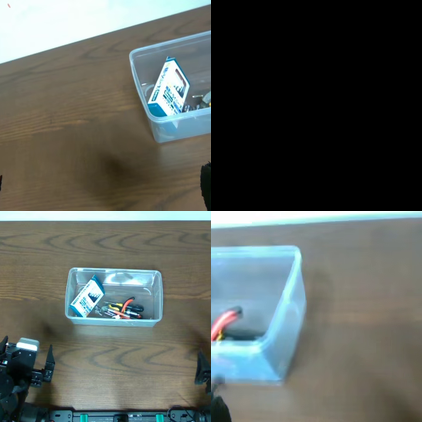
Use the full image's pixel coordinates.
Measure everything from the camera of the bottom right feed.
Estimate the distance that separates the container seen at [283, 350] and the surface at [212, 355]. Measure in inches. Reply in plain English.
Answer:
My estimate is 3 inches.
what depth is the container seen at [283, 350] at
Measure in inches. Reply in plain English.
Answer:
15 inches, roughly.
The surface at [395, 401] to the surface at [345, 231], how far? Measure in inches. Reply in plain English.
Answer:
Best guess: 16 inches.
